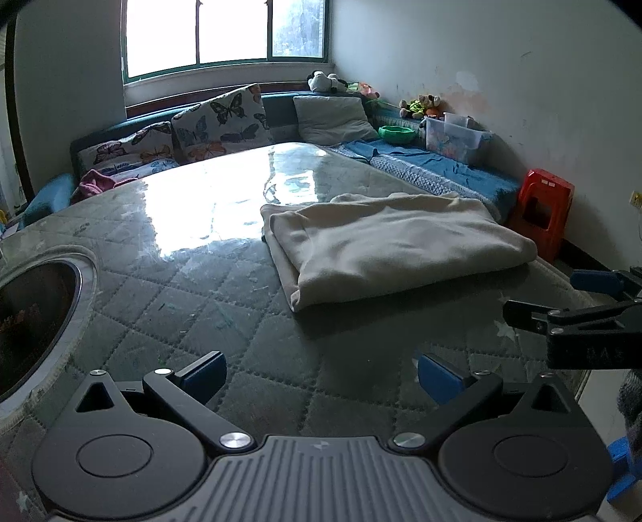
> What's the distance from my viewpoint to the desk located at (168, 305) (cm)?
Around 23.2 centimeters
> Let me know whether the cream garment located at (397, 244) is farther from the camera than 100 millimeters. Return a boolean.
True
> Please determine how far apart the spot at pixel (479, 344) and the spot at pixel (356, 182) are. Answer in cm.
Around 32.7 centimeters
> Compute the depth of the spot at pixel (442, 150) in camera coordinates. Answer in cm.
Around 177.7 centimeters
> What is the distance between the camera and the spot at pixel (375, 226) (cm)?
Around 29.7 centimeters
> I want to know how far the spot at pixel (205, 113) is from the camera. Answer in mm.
Around 1517 millimeters
